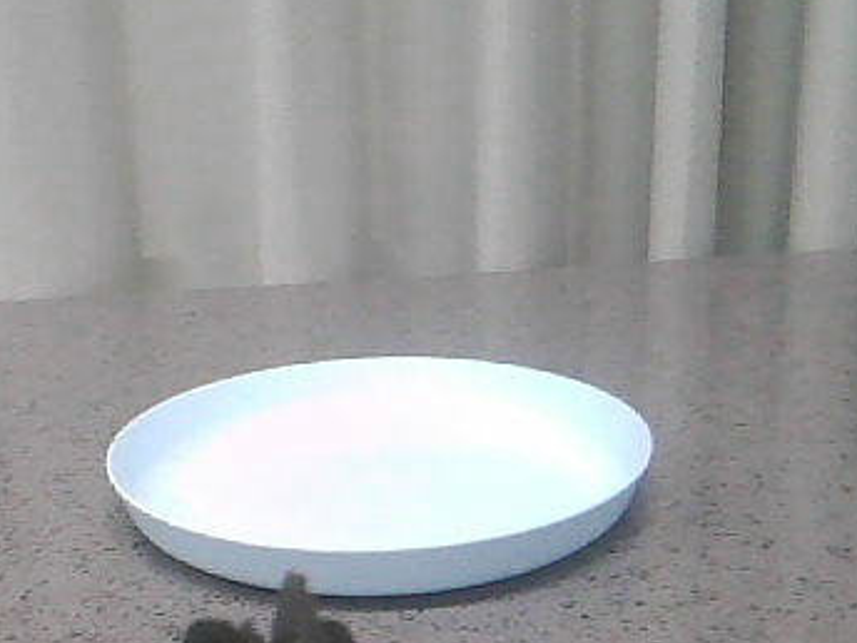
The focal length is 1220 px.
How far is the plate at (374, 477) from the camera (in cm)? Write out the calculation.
Physical size ≈ 17.4 cm
Opposite edges: (108, 476), (641, 476)
Size in pixels = 641 - 108 = 533 px
Distance from the camera = focal length · physical size / size in pixels = 1220 · 17.4 / 533 = 39.8 cm
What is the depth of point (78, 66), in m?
0.714
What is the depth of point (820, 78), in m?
0.715
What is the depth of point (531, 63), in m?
0.703
